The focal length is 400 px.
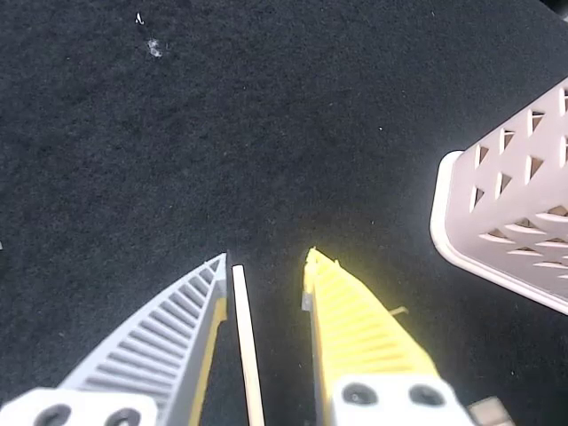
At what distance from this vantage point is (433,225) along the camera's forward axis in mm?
219

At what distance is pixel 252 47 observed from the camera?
0.784 ft

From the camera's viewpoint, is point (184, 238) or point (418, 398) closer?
point (418, 398)

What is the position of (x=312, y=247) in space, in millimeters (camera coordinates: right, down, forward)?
(20, 20, 198)

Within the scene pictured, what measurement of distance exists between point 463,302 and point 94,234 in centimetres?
18.2

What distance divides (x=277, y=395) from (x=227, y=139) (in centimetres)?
12.3

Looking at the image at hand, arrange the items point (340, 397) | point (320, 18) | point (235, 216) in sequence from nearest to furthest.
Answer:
point (340, 397), point (235, 216), point (320, 18)

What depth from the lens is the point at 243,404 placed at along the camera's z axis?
0.162 meters

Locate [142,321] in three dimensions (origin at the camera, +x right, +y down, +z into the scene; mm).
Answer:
(-33, 29, 102)

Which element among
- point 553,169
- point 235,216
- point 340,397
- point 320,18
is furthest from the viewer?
point 320,18

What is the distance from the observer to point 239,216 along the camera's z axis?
0.638 ft

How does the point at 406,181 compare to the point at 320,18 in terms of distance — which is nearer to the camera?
the point at 406,181

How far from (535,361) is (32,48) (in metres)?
0.299

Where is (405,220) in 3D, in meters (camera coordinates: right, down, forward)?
(0.072, 0.008, 0.219)

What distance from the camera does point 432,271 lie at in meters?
0.211

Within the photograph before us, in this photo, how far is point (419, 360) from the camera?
90mm

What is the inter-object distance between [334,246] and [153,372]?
129 millimetres

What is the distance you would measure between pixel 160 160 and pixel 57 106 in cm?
5.4

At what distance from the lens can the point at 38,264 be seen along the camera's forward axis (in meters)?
0.164

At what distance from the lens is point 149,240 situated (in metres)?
0.179

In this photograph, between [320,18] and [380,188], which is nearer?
[380,188]

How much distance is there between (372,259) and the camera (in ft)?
0.670

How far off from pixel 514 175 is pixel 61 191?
0.200 m
